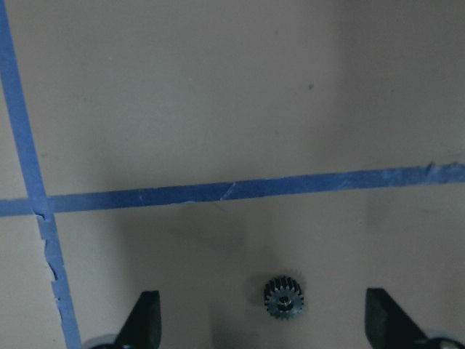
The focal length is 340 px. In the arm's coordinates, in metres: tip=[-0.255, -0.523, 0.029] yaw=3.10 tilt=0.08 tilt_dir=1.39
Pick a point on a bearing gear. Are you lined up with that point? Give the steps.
Bearing gear: pixel (283, 292)
Spot straight below the gripper: (257, 266)
Error right in the image ≈ 0.013 m
Error up in the image ≈ -0.011 m
Image right, in the arm's axes = (cos(yaw), sin(yaw)) = (cos(3.10), sin(3.10)) = (-0.999, 0.042)
Image up, in the arm's axes = (-sin(yaw), cos(yaw)) = (-0.042, -0.999)
Move = error right × image right + error up × image up = 0.013 × (-0.999, 0.042) + (-0.011) × (-0.042, -0.999) = (-0.013, 0.012) m
New position = tip + move = (-0.255, -0.523) + (-0.013, 0.012) = (-0.268, -0.511) m
Length of the move = √((-0.013)² + 0.012²) = 0.018 m
Lined up (within 0.02 m)? 0.018 < 0.02, so yes
